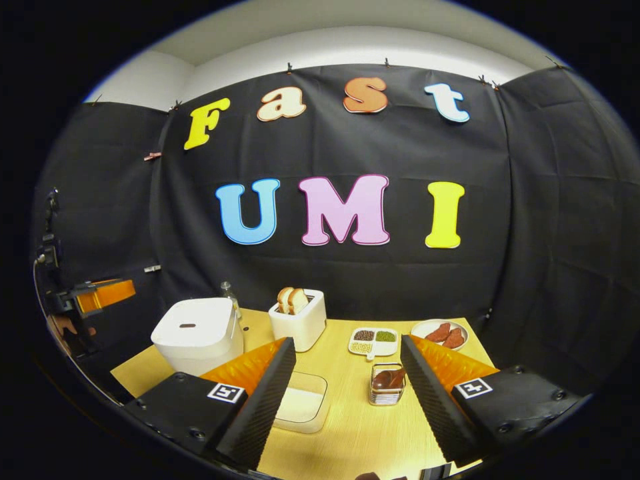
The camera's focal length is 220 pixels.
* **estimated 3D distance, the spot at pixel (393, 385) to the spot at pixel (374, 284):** 570 millimetres
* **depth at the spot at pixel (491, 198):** 729 millimetres
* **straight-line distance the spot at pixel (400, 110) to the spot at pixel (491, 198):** 618 millimetres
